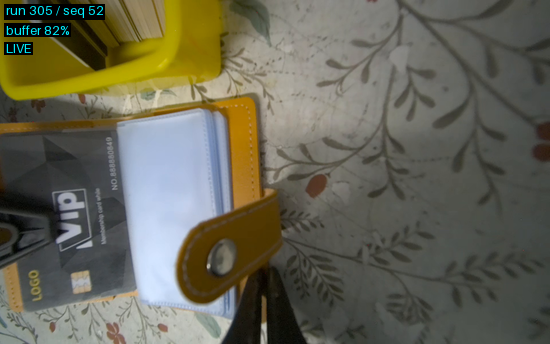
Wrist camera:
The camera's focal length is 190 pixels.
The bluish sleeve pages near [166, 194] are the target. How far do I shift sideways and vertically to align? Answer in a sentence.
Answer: Lining up the fingers on the bluish sleeve pages near [166, 194] means moving them 49 mm left and 33 mm up.
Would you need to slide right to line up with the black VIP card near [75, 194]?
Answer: nope
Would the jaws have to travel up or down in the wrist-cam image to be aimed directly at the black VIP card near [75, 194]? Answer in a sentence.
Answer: Per the wrist feed, pointing the jaws at the black VIP card near [75, 194] needs a move up.
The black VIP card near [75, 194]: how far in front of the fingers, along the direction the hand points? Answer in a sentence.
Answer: The axial distance from the jaws to the black VIP card near [75, 194] is 24 mm.
